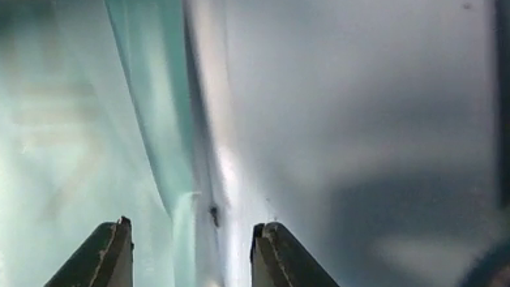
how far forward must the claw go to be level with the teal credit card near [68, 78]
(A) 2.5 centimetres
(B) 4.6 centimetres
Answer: A
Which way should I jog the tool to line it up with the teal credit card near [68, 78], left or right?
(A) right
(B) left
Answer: B
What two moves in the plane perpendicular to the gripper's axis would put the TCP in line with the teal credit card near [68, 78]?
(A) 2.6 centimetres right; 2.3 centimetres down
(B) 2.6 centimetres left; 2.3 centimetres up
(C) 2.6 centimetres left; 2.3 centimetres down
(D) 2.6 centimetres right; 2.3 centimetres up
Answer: B
